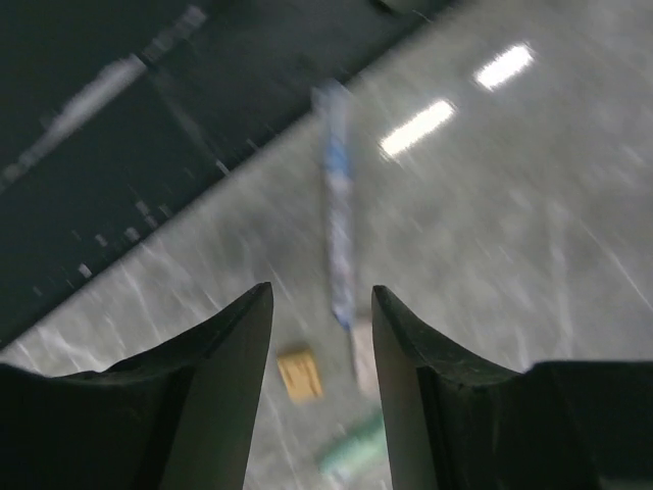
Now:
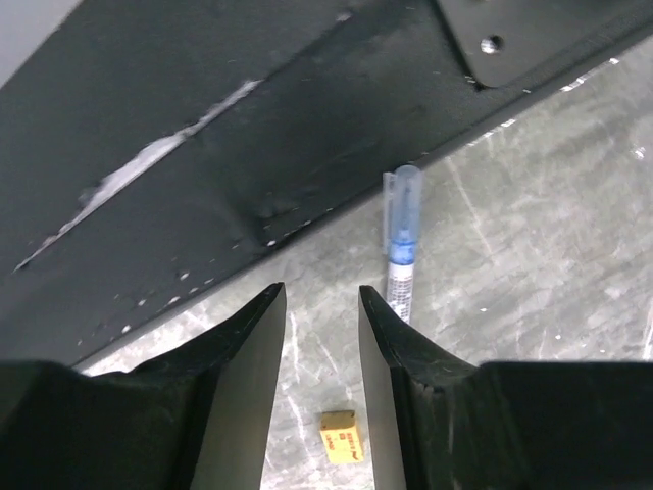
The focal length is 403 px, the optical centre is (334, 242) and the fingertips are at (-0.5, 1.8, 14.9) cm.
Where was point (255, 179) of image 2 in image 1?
[207, 106]
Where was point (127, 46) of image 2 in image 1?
out of view
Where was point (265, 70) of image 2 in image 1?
[212, 4]
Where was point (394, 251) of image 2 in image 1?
[332, 172]
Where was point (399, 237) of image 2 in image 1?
[335, 153]
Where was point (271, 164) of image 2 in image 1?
[220, 89]
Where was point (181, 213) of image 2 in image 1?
[138, 140]
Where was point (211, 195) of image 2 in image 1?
[165, 120]
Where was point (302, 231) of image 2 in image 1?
[250, 155]
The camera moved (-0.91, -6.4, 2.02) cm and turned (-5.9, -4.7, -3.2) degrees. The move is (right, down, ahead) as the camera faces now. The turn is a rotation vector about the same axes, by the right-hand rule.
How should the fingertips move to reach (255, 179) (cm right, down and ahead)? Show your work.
Match in image 1: (207, 106)
Lens distortion: small
With the camera's turn undone = (207, 106) rotated by (5.9, 4.7, 3.2) degrees = (247, 55)
Parallax in y = 55 - 179 = -124 px
Pixels from centre = 55 - 242 = -187 px
Depth = (focal length * move down - pixels from centre * move ahead) / parallax = (403 * (-6.4) - (-187) * 2.02) / (-124) = (-2579.2 - (-377.74)) / (-124) = -2201.46 / (-124) = 17.8 cm
Right of the camera = (x - centre x) * depth / focal length = (255 - 334) * 17.8 / 403 = -3.5 cm
Down from the camera = (y - centre y) * depth / focal length = (179 - 242) * 17.8 / 403 = -2.8 cm
Offset = (right, down, depth) - fingertips = (-3.5, -2.8, 17.8) - (-0.5, 1.8, 14.9) = (-3.0, -4.6, 2.9) cm
Would the fingertips close on that exact spot? no
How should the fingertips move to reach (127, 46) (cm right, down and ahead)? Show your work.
Match in image 1: out of view, so can't triangulate
Depth by eye: about 14.9 cm
Right of the camera: about -7.8 cm
Down from the camera: about -7.4 cm
Offset = (right, down, depth) - fingertips = (-7.8, -7.4, 14.9) - (-0.5, 1.8, 14.9) = (-7.3, -9.2, 0.0) cm
Would the fingertips close on that exact spot? no
